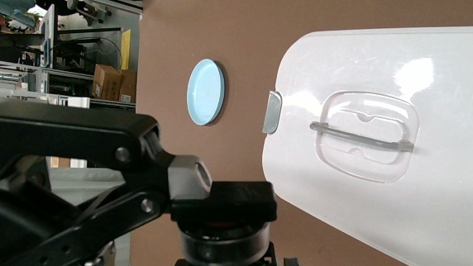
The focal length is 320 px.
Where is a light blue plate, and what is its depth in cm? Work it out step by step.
Position in the image: (206, 81)
Opposite edges: (205, 59), (205, 123)
Apparent span = 123 - 59 = 64 px
Real span ≈ 18.3 cm
Distance = focal length * real span / apparent span = 320 * 18.3 / 64 = 91.5 cm
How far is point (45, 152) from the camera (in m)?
0.124
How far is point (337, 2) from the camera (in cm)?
58.2
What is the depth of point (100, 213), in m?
0.127
